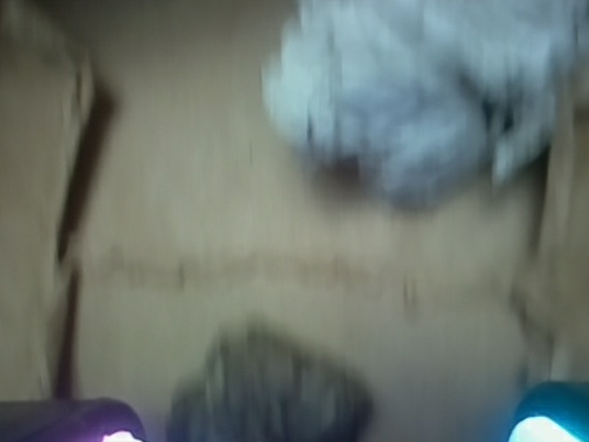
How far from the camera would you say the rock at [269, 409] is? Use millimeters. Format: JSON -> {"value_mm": 78}
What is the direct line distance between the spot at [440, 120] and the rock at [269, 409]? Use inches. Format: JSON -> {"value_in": 2.2}
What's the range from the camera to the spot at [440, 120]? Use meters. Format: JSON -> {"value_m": 0.077}
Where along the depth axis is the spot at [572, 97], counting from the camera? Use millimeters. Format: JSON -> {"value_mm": 78}
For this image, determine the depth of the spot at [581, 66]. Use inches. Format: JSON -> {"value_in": 2.9}
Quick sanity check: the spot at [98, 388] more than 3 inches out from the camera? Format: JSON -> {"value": true}
